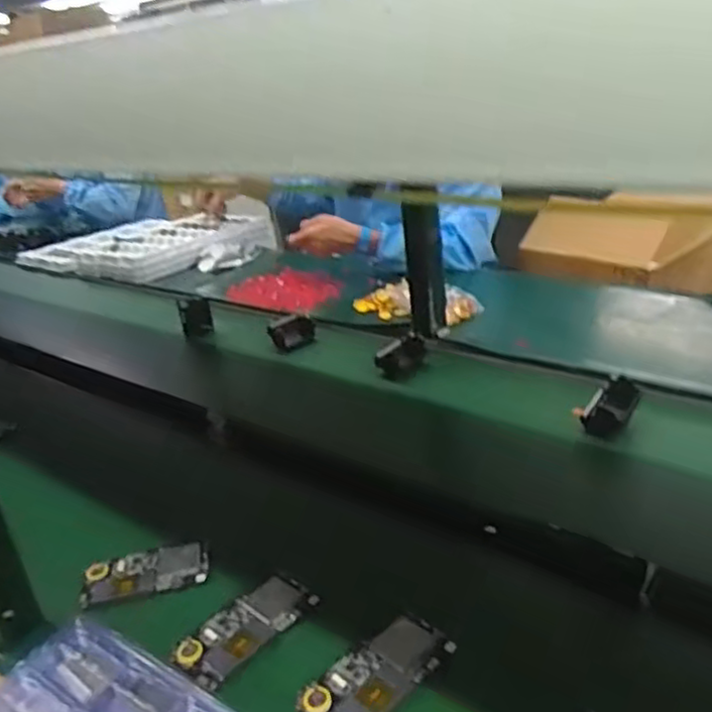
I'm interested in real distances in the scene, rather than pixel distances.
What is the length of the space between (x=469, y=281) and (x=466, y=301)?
0.29m

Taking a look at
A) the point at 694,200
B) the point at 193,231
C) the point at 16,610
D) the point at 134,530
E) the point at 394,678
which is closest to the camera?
the point at 394,678

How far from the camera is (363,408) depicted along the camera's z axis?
1180mm

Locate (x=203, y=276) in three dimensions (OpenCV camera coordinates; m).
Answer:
(-0.333, -0.172, 1.529)

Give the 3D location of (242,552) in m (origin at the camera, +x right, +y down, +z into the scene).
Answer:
(-0.176, 0.304, 1.089)

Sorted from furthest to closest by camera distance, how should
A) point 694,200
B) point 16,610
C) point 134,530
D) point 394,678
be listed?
point 694,200 > point 134,530 > point 16,610 > point 394,678

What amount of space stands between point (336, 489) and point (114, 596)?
0.55 m

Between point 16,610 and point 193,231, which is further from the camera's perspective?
point 193,231

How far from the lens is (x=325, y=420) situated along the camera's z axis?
1.18 m

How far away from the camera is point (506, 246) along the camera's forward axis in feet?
5.02

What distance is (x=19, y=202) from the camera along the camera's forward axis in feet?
6.98

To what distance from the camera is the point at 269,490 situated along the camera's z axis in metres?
1.09

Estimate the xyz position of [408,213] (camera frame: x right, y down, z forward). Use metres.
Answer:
(0.075, -0.201, 0.991)

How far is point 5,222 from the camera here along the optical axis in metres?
2.21

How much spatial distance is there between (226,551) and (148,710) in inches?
23.37

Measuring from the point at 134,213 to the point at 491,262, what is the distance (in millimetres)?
1091

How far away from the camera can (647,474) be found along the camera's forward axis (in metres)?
0.77

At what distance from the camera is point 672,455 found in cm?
78.2

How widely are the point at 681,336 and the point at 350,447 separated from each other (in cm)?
53.8

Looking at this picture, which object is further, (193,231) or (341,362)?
(193,231)

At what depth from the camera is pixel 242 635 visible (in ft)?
1.94

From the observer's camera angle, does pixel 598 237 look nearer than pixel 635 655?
No

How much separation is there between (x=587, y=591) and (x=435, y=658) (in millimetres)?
147
